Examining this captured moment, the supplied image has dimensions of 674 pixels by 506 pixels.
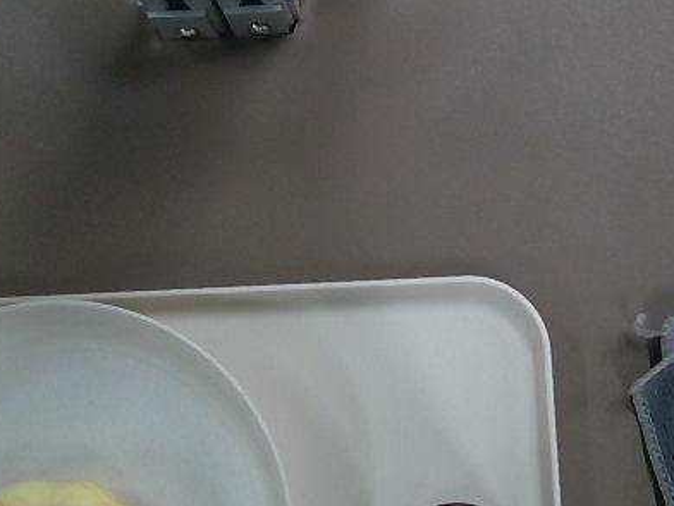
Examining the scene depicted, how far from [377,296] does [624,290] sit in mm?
111

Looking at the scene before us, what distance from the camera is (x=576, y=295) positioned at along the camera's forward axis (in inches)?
13.66

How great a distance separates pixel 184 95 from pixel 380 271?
12.5 centimetres

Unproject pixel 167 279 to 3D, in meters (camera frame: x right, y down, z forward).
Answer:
(-0.076, 0.012, 0.370)

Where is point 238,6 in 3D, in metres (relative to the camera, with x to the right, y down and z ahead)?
(-0.043, -0.108, 0.365)

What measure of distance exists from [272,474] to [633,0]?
271 mm

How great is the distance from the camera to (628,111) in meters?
0.360

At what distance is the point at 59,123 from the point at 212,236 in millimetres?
92

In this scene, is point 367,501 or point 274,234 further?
point 274,234

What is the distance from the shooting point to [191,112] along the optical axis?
0.386 metres

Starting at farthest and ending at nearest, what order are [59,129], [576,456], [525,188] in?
[59,129], [525,188], [576,456]

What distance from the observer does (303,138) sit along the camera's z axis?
0.376 metres

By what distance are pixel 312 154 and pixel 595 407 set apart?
0.172 m

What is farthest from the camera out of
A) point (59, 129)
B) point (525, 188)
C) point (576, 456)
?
point (59, 129)

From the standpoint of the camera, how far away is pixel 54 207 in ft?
1.262

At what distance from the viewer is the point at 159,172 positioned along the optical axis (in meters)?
0.382

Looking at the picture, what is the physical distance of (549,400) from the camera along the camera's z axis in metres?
0.333

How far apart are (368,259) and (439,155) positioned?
0.058m

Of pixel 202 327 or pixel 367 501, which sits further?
pixel 202 327

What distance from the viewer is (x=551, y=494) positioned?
32.5cm

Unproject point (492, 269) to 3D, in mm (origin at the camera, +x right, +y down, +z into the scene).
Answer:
(70, 7, 354)

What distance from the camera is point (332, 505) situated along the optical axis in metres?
0.341

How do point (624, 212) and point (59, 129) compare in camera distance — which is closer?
point (624, 212)
